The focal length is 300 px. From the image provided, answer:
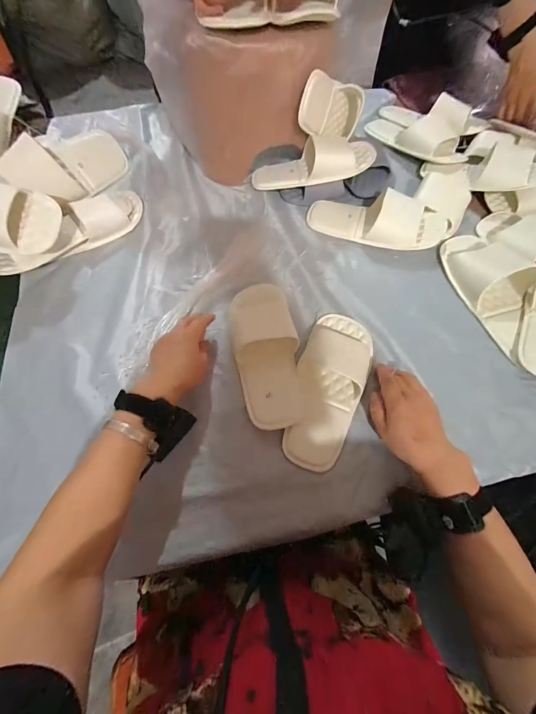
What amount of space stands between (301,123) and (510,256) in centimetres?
42.7

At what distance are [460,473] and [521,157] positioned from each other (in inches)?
25.34

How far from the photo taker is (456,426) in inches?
17.11

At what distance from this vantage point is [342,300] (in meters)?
0.506

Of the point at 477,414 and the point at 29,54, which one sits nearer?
the point at 477,414

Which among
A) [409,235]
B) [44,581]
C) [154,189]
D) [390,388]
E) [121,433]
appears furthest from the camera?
[154,189]

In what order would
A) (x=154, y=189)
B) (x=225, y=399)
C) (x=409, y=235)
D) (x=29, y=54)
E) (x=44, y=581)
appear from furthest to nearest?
1. (x=29, y=54)
2. (x=154, y=189)
3. (x=409, y=235)
4. (x=225, y=399)
5. (x=44, y=581)

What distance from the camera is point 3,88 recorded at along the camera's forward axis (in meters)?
0.566

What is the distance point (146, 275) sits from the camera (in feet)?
1.699

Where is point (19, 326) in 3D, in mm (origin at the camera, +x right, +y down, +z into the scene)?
(-391, -48, 465)

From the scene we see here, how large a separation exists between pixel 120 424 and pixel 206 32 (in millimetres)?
572

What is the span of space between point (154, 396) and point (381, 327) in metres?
0.370

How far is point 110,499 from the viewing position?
0.280 meters

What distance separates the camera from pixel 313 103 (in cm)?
49.7

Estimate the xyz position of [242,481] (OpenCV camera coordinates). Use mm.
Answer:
(-33, 163, 389)

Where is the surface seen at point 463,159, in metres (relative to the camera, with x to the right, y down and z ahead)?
(0.433, -0.438, 0.655)

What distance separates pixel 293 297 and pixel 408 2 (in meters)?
1.052

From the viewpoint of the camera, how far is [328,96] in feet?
1.724

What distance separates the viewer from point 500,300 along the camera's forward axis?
511 mm

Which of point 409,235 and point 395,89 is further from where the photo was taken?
point 395,89

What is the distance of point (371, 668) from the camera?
216 mm

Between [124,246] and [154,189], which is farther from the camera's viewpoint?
[154,189]

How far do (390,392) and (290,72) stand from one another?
531 mm
